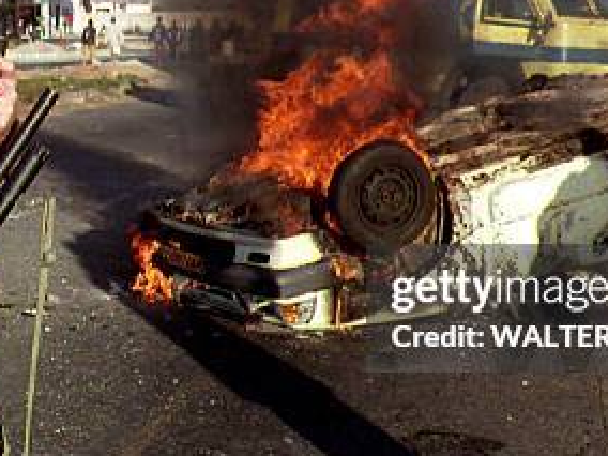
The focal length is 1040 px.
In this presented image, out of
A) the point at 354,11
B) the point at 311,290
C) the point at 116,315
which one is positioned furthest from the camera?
the point at 354,11

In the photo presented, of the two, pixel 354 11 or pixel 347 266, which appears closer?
pixel 347 266

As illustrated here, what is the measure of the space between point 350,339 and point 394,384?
2.32ft

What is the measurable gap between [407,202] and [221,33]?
468 cm

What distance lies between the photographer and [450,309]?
5.64 m

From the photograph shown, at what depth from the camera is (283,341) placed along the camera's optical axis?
19.0 ft

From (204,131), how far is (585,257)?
4636 mm

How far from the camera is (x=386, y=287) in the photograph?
5385 millimetres

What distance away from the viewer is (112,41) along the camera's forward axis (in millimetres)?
38607

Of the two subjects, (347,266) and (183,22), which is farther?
(183,22)

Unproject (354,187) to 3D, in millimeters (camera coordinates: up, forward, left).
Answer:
(204, 5213, -249)

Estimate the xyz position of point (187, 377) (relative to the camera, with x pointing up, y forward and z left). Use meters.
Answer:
(-0.73, 5.13, 0.57)

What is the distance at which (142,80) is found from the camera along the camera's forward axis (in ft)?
91.6

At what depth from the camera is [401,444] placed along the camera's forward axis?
4372mm

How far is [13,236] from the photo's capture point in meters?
8.32

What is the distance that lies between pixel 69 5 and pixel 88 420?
161 feet

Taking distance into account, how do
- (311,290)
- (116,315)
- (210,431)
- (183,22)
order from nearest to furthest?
(210,431)
(311,290)
(116,315)
(183,22)

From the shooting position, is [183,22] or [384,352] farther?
[183,22]

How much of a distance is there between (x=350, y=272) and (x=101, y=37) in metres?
41.7

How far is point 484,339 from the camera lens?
583 centimetres

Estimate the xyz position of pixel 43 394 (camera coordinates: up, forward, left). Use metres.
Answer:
(-0.77, 4.82, 1.21)

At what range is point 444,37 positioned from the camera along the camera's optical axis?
359 inches

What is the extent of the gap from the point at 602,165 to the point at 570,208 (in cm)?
32
